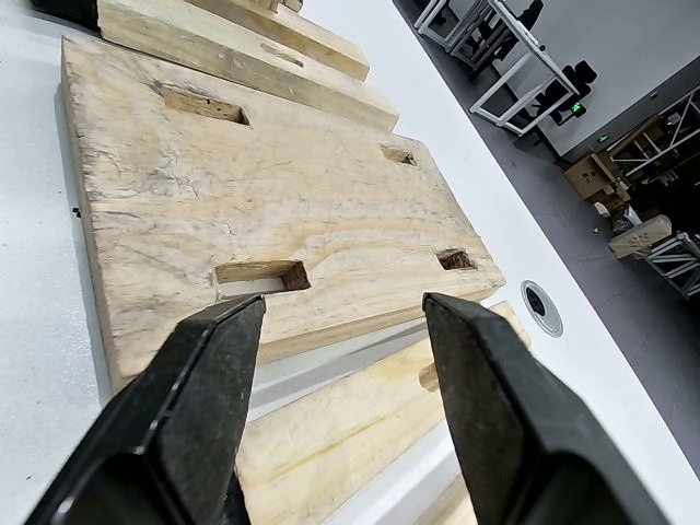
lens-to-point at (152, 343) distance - 94 mm
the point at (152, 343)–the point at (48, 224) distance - 70 mm
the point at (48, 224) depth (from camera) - 119 mm
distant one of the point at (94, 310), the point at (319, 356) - The point at (319, 356)
